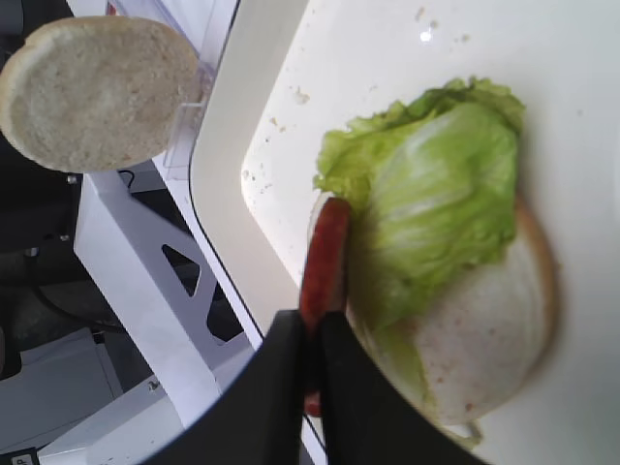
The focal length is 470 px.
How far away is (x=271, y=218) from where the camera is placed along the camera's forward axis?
22.8cm

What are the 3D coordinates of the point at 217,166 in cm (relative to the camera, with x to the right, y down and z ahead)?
(-4.7, -2.5, 23.3)

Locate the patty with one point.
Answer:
(325, 257)

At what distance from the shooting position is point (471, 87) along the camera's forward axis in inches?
5.22

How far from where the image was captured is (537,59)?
0.123m

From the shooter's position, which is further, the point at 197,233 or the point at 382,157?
the point at 197,233

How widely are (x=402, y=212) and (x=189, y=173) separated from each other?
0.454ft

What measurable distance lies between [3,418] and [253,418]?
9.687ft

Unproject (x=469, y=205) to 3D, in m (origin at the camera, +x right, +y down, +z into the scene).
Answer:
(0.040, -0.003, 0.120)

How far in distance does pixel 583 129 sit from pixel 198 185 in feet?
0.554

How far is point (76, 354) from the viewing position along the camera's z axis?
2.679 meters

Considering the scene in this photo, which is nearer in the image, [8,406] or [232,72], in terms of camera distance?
[232,72]

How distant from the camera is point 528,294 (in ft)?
0.399

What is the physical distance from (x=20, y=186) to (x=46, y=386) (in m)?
2.657

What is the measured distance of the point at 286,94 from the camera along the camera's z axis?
204mm

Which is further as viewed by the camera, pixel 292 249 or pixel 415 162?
pixel 292 249

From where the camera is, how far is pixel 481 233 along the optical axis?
121 millimetres

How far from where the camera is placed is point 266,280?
0.724 feet
